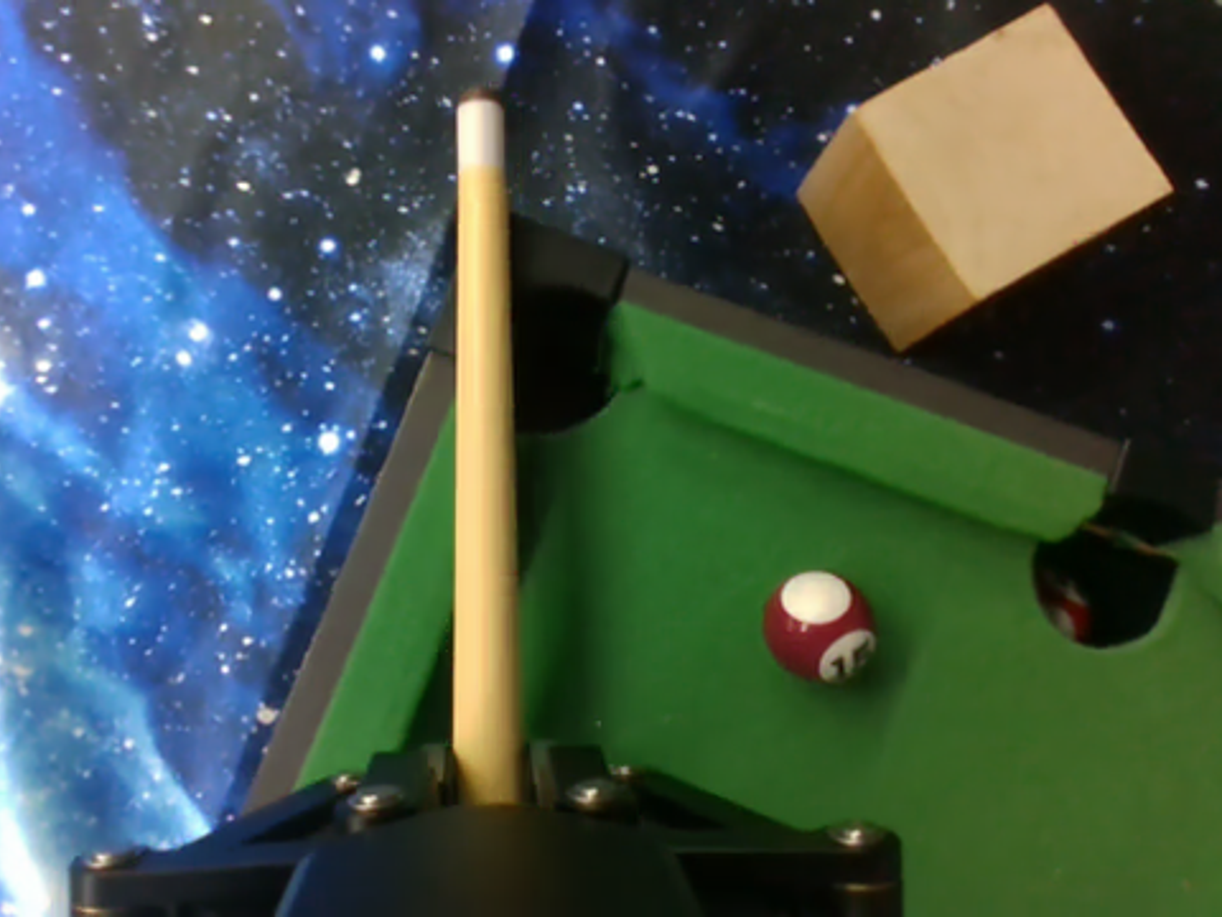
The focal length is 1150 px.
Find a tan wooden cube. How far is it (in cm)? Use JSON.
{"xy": [981, 166], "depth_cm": 28.4}
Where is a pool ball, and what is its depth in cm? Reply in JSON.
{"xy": [818, 627], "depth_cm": 25.2}
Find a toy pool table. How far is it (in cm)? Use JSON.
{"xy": [1011, 816], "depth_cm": 26.9}
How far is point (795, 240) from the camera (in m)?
0.341
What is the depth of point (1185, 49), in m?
0.346
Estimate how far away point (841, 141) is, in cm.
29.8
